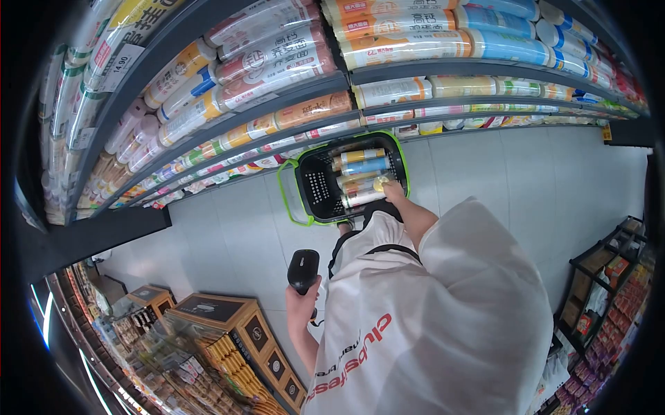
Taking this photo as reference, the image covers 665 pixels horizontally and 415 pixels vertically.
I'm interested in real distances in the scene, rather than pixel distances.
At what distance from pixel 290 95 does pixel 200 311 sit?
84.35 inches

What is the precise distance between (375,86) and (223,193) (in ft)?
5.190

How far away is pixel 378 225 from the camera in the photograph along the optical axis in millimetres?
519

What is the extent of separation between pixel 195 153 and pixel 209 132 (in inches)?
14.76

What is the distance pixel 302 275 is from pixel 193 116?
16.89 inches

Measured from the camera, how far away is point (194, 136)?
1.414 feet

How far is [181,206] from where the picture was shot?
185.9cm

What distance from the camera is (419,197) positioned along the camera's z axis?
1386mm

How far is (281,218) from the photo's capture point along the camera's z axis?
1568 millimetres

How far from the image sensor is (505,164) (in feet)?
4.025

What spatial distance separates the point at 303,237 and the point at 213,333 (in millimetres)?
1103

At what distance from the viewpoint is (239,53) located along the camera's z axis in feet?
1.128

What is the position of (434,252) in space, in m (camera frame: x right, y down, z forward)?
(0.139, 0.073, 0.280)

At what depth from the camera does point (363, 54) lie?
0.293 metres

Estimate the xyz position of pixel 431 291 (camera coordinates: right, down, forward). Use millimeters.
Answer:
(108, 104, 214)

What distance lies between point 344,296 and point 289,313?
11.8 centimetres

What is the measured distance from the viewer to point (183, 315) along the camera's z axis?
1355mm

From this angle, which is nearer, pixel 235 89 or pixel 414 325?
pixel 414 325

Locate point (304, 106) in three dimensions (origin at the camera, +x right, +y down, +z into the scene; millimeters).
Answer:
(-108, -301, 611)
